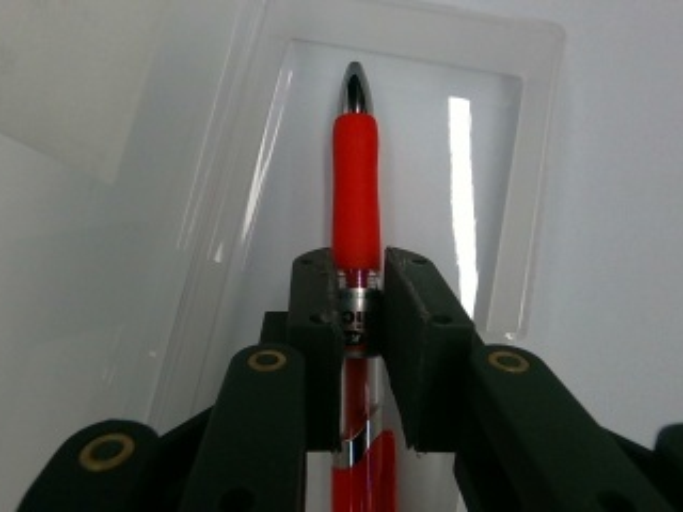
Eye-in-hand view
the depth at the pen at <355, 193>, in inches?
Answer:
3.8 in.
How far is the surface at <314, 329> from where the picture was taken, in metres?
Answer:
0.072 m.
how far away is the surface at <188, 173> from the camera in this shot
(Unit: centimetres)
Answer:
12.6 cm.
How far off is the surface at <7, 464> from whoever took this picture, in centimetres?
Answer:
11.1 cm.
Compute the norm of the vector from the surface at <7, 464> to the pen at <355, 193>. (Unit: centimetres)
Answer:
11.0 cm.
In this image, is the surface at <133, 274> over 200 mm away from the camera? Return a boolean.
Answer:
False
